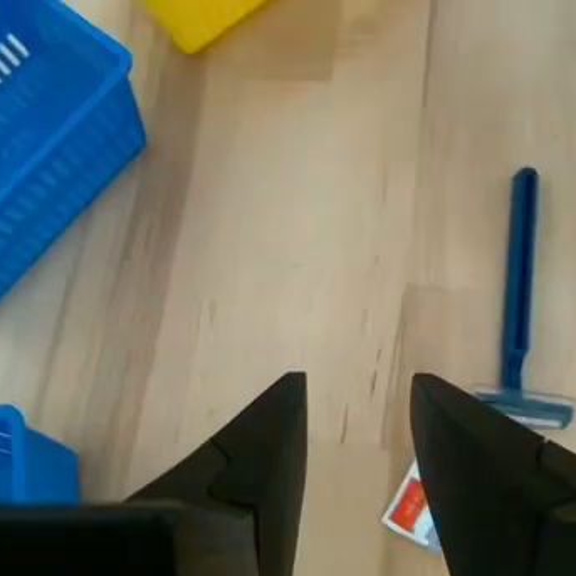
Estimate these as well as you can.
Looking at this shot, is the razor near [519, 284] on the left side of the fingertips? no
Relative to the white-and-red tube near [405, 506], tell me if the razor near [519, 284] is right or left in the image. right
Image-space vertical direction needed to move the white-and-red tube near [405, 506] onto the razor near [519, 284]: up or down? up
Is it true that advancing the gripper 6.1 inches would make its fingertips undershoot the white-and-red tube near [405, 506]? no
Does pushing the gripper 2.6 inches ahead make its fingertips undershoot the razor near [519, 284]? yes
